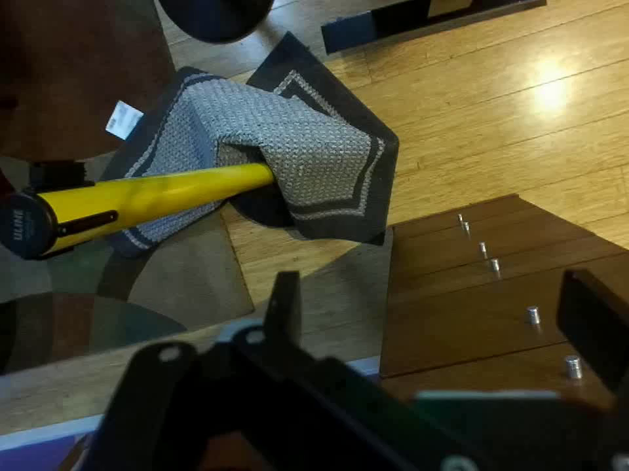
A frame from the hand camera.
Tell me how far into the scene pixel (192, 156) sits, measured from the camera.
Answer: 1.34 meters
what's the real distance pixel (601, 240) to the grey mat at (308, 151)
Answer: 0.71 meters
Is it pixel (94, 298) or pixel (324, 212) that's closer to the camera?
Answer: pixel (324, 212)
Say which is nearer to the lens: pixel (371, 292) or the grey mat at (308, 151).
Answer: the grey mat at (308, 151)
